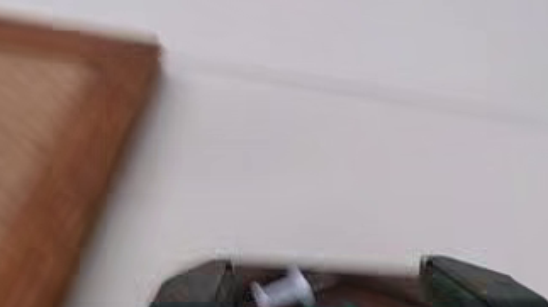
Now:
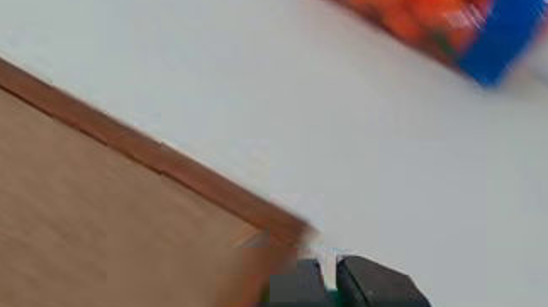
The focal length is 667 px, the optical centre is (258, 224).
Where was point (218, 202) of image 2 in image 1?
[29, 46]
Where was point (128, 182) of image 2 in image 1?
out of view
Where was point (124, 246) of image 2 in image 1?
out of view
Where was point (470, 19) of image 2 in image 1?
out of view
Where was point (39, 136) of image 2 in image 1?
out of view
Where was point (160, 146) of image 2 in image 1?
out of view
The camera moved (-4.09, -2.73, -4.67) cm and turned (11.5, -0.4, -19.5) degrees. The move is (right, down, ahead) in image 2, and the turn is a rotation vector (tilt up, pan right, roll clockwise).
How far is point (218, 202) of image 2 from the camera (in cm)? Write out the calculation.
In image 1: (29, 46)
Lens distortion: small
Without the rotation = (29, 46) rotated by (-11.5, 0.4, 19.5) degrees = (91, 120)
Parallax in x = 91 - 218 = -127 px
Pixels from centre = 91 - 258 = -167 px
Depth = (focal length * move right - pixels from centre * move ahead) / parallax = (667 * (-4.09) - (-167) * (-4.67)) / (-127) = (-2728.03 - 779.89) / (-127) = -3507.92 / (-127) = 27.6 cm
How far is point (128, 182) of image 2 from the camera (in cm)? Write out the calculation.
In image 1: out of view, so can't triangulate
Depth by eye ~ 26.5 cm
